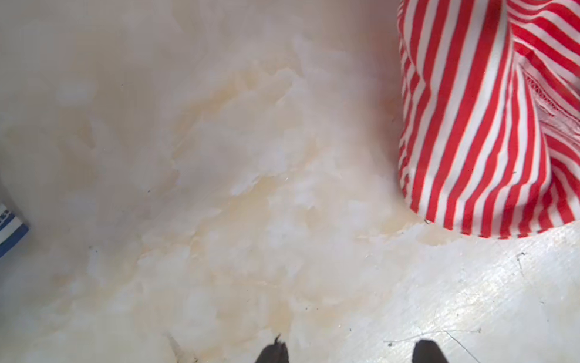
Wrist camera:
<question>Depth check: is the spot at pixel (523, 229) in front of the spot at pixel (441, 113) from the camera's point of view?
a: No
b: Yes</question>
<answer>a</answer>
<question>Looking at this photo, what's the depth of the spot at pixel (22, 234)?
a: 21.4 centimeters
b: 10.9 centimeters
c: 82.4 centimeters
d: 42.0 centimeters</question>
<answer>a</answer>
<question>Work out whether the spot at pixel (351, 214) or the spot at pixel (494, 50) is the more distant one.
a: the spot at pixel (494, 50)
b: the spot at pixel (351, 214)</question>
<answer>b</answer>
